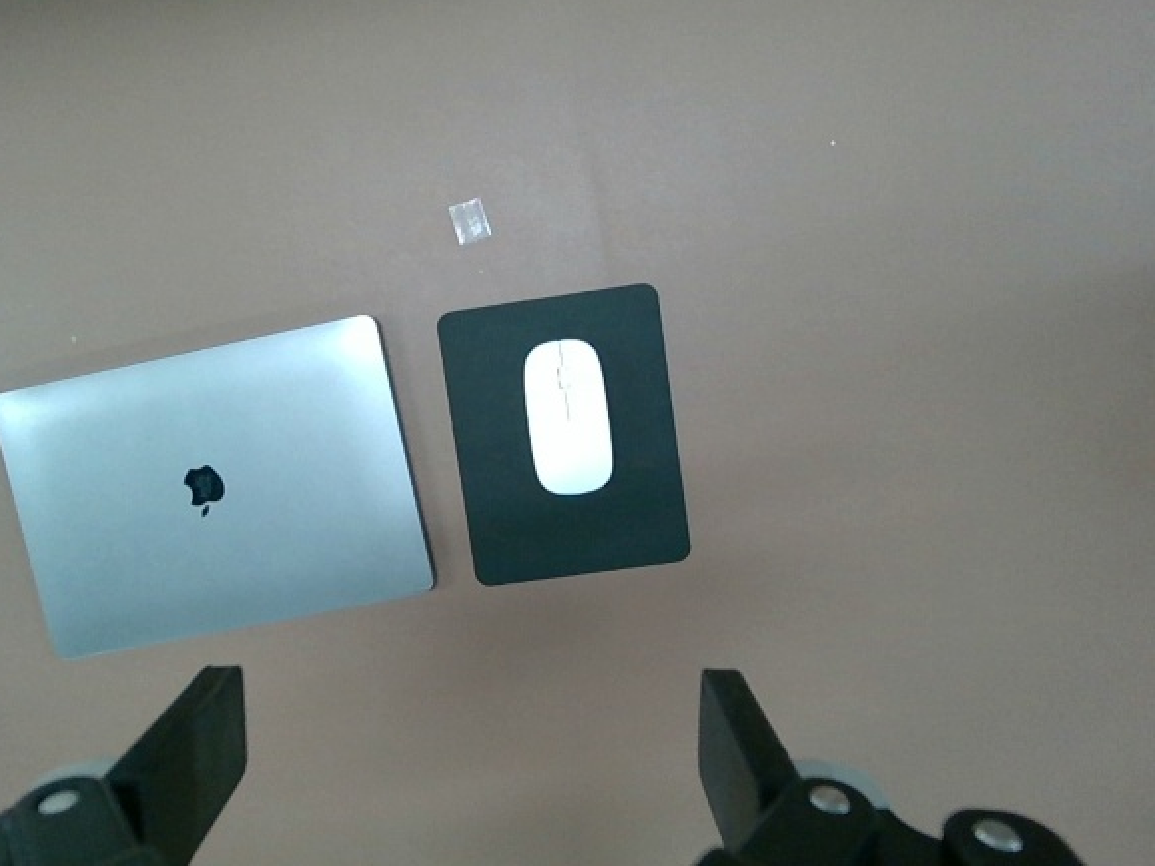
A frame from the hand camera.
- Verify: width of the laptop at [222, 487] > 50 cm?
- no
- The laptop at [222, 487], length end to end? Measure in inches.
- About 12.0 in, I think.
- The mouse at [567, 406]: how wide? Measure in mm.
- 61 mm, roughly.
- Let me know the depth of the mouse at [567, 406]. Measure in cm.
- Roughly 56.8 cm.
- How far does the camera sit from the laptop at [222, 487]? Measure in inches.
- Somewhere near 22.7 in.
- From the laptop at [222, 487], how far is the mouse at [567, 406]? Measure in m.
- Looks like 0.265 m.
